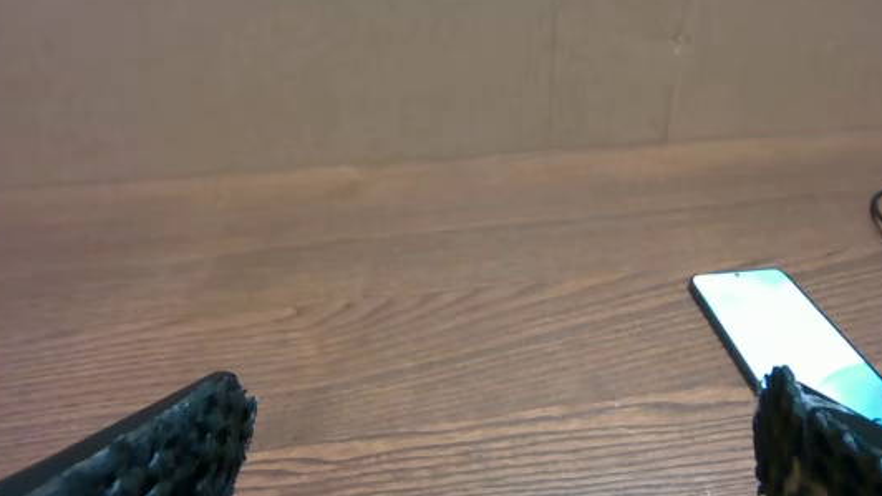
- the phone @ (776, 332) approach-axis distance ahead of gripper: 211 mm.
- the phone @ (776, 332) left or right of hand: Right.
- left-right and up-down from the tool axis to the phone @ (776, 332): Right by 175 mm, then down by 154 mm.
